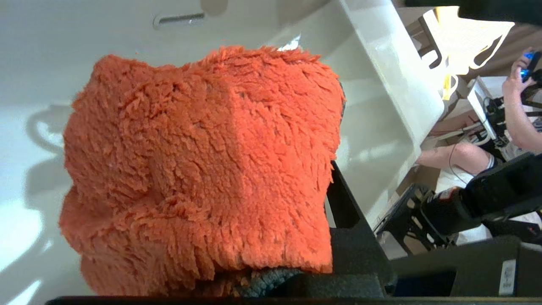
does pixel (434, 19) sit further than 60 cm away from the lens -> yes
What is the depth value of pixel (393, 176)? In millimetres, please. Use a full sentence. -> Pixel (393, 176) is at a depth of 392 mm.
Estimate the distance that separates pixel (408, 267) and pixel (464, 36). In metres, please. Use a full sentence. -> Going straight from pixel (408, 267) to pixel (464, 36) covers 0.915 m.
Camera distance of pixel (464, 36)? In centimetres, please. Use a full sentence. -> Pixel (464, 36) appears at a camera distance of 90.2 cm.
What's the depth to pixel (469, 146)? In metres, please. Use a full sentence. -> The camera sees pixel (469, 146) at a depth of 1.317 m.
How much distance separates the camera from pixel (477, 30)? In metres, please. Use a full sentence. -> Looking through the camera, pixel (477, 30) is about 0.881 m away.
